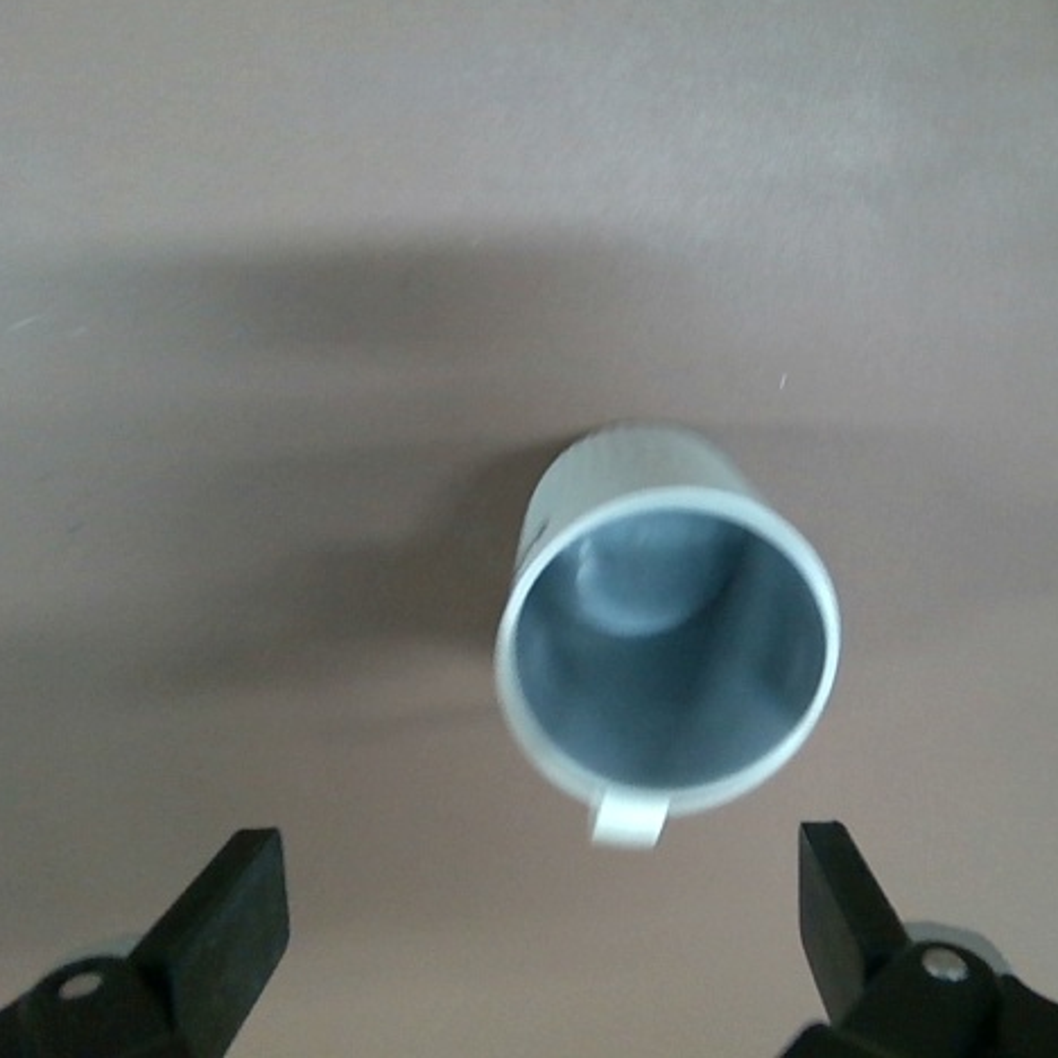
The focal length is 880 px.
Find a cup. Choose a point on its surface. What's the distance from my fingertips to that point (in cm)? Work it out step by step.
Where the fingertips would meet: pixel (544, 837), depth: about 16.4 cm
Cup: pixel (670, 622), depth: about 30.6 cm
Forward = object depth - fingertip depth = 30.6 - 16.4 = 14.2 cm
Right of the fingertips: about 3.4 cm
Down from the fingertips: about -2.3 cm
Total distance = sqrt(forward^2 + right^2 + down^2) = sqrt(14.2^2 + 3.4^2 + (-2.3)^2) = 14.8 cm
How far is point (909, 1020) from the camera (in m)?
0.094
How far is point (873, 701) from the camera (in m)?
0.325
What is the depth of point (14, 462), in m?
0.285
